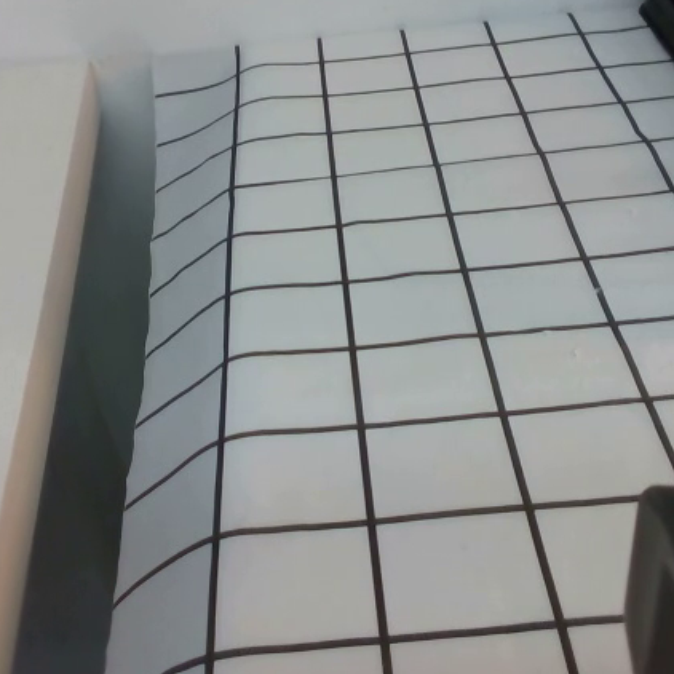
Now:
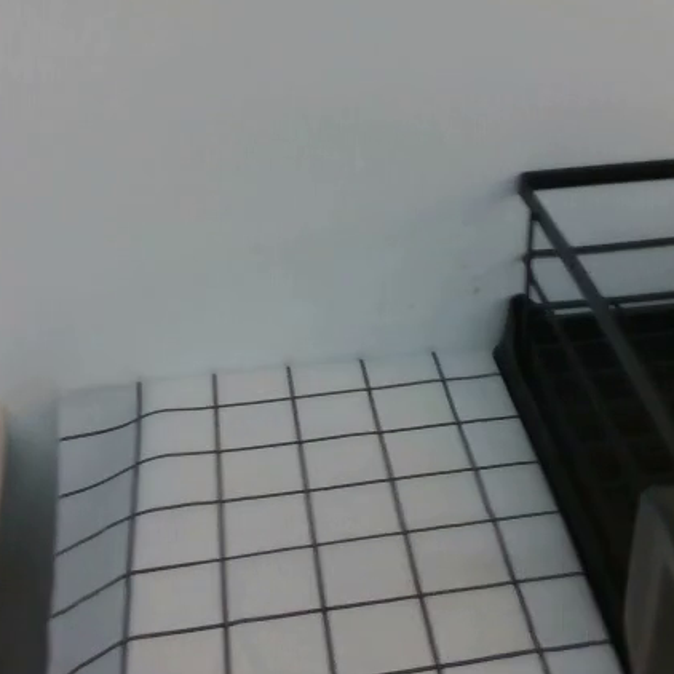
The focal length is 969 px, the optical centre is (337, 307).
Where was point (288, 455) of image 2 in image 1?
[404, 98]
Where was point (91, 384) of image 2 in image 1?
[187, 43]
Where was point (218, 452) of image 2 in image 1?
[325, 96]
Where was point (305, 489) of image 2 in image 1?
[424, 123]
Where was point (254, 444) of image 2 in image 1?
[366, 90]
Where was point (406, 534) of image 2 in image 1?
[542, 154]
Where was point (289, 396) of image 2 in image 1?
[404, 52]
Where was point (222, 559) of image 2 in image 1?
[334, 177]
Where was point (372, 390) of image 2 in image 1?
[498, 44]
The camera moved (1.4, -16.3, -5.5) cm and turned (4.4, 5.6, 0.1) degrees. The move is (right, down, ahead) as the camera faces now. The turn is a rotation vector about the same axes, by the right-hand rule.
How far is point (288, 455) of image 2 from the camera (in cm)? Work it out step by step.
In image 1: (404, 98)
Lens distortion: small
Without the rotation = (404, 98) rotated by (-4.4, -5.6, -0.1) degrees = (309, 175)
Disparity in y = 175 - 455 = -280 px
Pixels from centre = 175 - 307 = -132 px
Depth = (focal length × move down - pixels from centre × move ahead) / disparity = (969 × (-16.3) - (-132) × (-5.5)) / (-280) = (-15794.7 - 726) / (-280) = -16520.7 / (-280) = 59.0 cm
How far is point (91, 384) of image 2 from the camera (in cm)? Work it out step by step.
In image 1: (187, 43)
Lens distortion: small
Without the rotation = (187, 43) rotated by (-4.4, -5.6, -0.1) degrees = (91, 117)
Disparity in y = 117 - 384 = -267 px
Pixels from centre = 117 - 307 = -190 px
Depth = (focal length × move down - pixels from centre × move ahead) / disparity = (969 × (-16.3) - (-190) × (-5.5)) / (-267) = (-15794.7 - 1045) / (-267) = -16839.7 / (-267) = 63.1 cm
